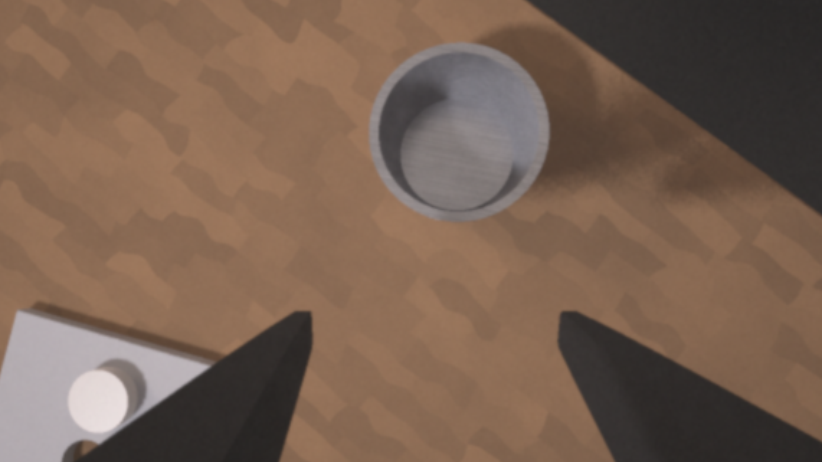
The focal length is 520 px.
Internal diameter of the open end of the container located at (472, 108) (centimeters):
6.3
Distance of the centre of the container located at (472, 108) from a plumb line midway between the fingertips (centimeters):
7.0
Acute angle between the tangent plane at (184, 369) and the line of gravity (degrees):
90
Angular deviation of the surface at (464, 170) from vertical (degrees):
90
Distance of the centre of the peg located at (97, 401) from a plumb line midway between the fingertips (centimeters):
16.9
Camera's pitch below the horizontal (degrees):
85
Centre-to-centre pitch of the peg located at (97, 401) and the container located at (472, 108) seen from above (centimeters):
20.6
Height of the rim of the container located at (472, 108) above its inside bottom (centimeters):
4.5
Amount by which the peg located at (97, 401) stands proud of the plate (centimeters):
0.8
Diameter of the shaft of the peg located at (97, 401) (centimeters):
2.9
